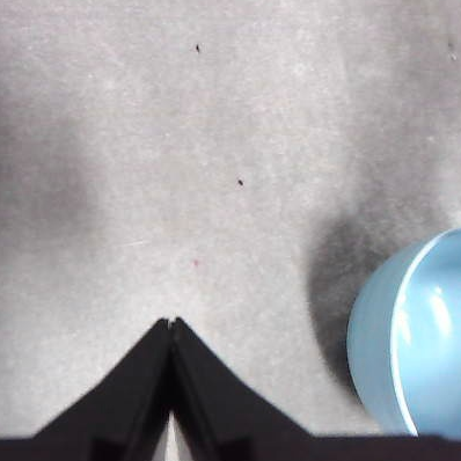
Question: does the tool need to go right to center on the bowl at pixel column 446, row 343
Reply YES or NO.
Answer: YES.

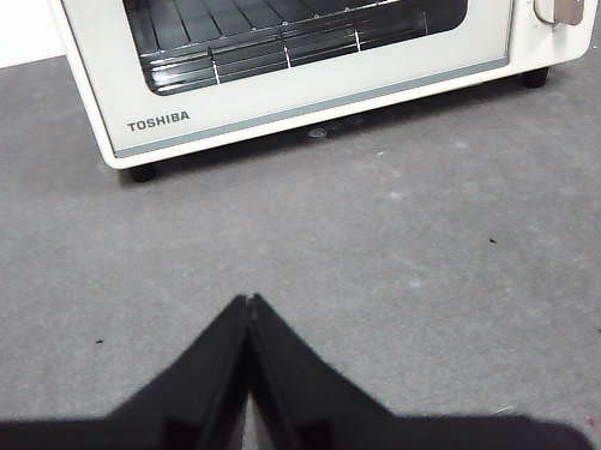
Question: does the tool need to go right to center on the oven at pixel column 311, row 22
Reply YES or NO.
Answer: YES.

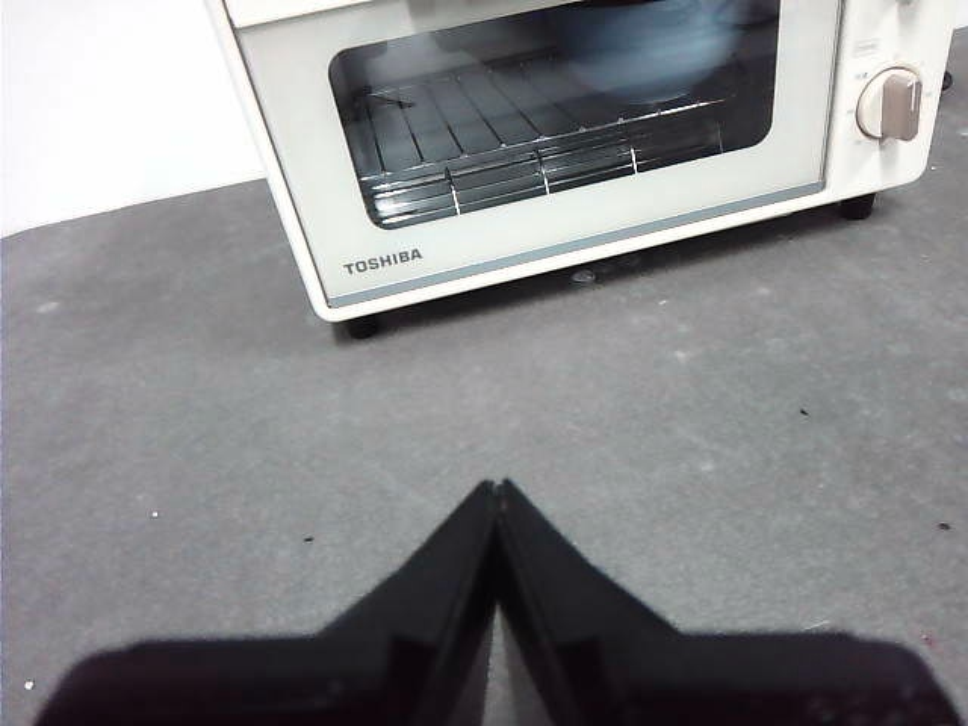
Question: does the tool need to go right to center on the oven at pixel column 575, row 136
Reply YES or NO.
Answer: YES.

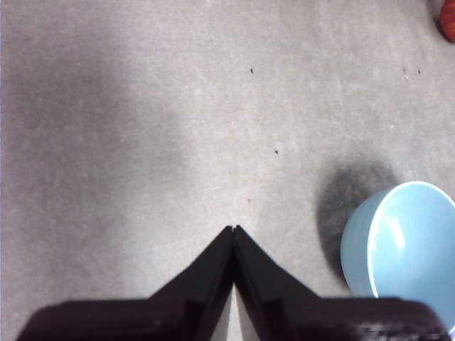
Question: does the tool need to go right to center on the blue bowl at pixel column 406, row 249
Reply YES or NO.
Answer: YES.

